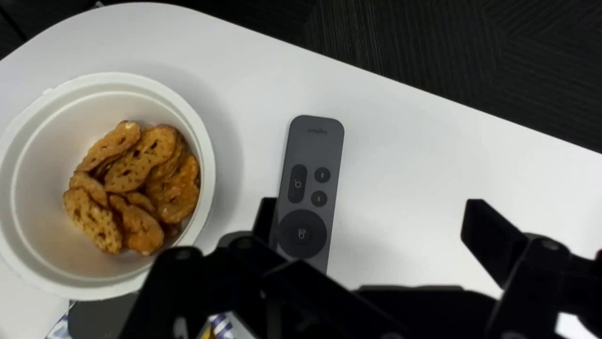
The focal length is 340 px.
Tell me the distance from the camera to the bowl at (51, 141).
257 mm

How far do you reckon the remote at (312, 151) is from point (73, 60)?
228 mm

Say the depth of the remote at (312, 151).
285 mm

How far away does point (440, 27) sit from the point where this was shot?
1146 mm

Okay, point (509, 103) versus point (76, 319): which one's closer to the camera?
point (76, 319)

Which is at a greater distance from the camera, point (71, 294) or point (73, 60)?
point (73, 60)

